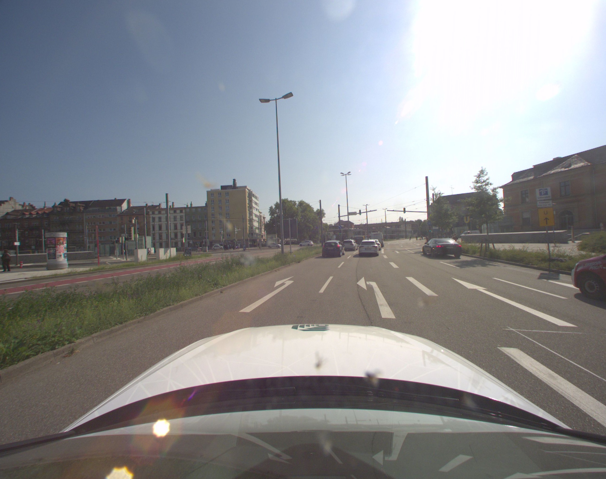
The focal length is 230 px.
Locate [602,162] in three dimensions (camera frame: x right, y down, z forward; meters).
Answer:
(43.42, -10.94, 33.33)

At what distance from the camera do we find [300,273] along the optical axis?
1055cm

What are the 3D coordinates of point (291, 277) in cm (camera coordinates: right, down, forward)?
(-66, 160, 935)

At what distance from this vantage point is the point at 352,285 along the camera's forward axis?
7436 millimetres

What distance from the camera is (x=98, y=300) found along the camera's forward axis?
4611 mm

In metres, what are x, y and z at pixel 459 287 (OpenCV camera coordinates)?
(4.62, 1.48, 6.88)

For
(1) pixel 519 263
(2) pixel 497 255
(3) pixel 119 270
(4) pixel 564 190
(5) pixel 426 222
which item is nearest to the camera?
(1) pixel 519 263

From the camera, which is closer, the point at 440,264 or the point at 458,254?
the point at 440,264

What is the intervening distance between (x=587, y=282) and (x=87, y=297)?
1129 centimetres

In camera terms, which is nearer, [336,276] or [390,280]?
[390,280]

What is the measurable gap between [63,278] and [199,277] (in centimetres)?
1053

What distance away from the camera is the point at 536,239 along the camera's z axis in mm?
26591

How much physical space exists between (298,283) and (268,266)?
11.5ft

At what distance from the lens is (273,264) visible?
11.7 m

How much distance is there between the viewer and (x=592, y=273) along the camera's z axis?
220 inches

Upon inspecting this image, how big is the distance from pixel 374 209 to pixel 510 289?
31.3 m

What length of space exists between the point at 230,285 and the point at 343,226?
104 feet

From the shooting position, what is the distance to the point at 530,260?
11.2 m

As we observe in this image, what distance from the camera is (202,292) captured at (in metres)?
6.37

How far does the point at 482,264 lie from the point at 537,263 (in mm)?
2177

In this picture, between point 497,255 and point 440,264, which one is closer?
point 440,264

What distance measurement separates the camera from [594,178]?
113ft

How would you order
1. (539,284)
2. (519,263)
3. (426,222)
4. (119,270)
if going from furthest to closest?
(426,222)
(119,270)
(519,263)
(539,284)
